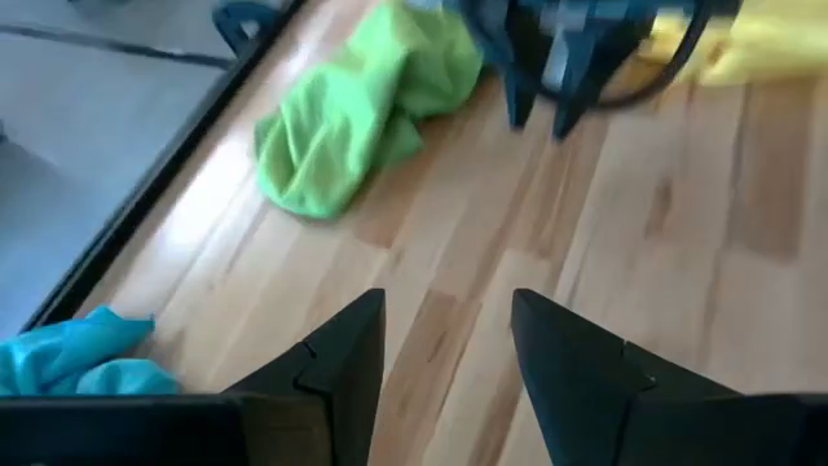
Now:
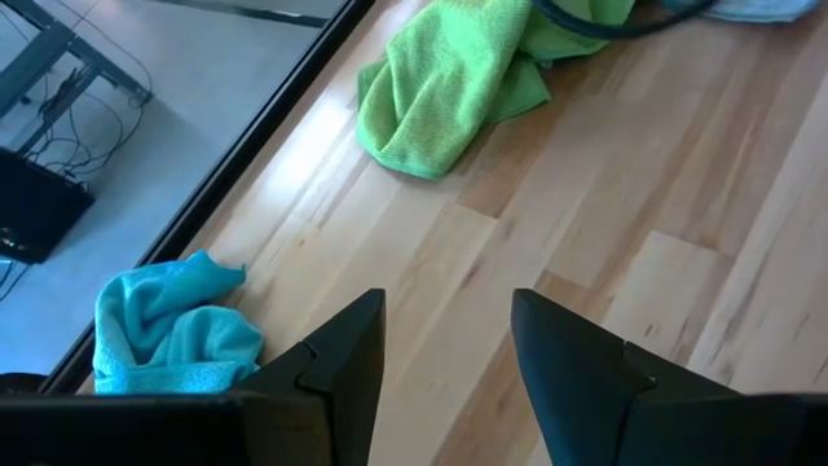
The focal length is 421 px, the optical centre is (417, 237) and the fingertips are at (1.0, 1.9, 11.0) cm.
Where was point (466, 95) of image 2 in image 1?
[353, 145]
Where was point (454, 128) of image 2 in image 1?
[346, 174]
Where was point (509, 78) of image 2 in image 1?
[389, 130]
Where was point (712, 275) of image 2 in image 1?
[548, 279]
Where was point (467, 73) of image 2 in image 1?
[353, 126]
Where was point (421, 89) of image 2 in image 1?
[314, 141]
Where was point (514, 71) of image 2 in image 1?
[393, 125]
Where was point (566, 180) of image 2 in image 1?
[441, 212]
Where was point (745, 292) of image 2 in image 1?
[569, 292]
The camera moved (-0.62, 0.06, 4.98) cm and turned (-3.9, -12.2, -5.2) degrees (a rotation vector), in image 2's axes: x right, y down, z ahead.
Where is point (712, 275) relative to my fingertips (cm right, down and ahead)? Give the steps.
Match in image 1: (548, 279)
Lens distortion: small
Corrected for the turn = (548, 279) rotated by (3.9, 12.2, 5.2) degrees = (650, 270)
Shift in x = 650 − 712 = -62 px
Pixels from centre = 650 − 417 = 233 px
Depth = (focal length × move right − pixels from centre × move ahead) ÷ shift = (421 × (-0.62) − 233 × 4.98) ÷ (-62) = (-261.02 − 1160.34) ÷ (-62) = -1421.36 ÷ (-62) = 22.9 cm
Right of the camera ≈ 16.3 cm
Down from the camera ≈ 2.1 cm
From the fingertips = (right, down, depth) − fingertips = (16.3, 2.1, 22.9) − (1.0, 1.9, 11.0) = (15.3, 0.2, 11.9) cm
Between the fingers? no
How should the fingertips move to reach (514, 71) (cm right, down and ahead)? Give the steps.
Match in image 1: (393, 125)
Lens distortion: small
Corrected for the turn = (393, 125) rotated by (3.9, 12.2, 5.2) degrees = (496, 94)
Shift in y = 94 − 71 = 23 px
Pixels from centre = 94 − 237 = -143 px
Depth = (focal length × move down − pixels from centre × move ahead) ÷ shift = (421 × 0.06 − (-143) × 4.98) ÷ 23 = (25.26 − (-712.14)) ÷ 23 = 737.4 ÷ 23 = 32.1 cm
Right of the camera = (x − centre x) × depth ÷ focal length = (514 − 417) × 32.1 ÷ 421 = 7.4 cm
Down from the camera = (y − centre y) × depth ÷ focal length = (71 − 237) × 32.1 ÷ 421 = -12.7 cm
From the fingertips = (right, down, depth) − fingertips = (7.4, -12.7, 32.1) − (1.0, 1.9, 11.0) = (6.4, -14.6, 21.1) cm
Between the fingers? no
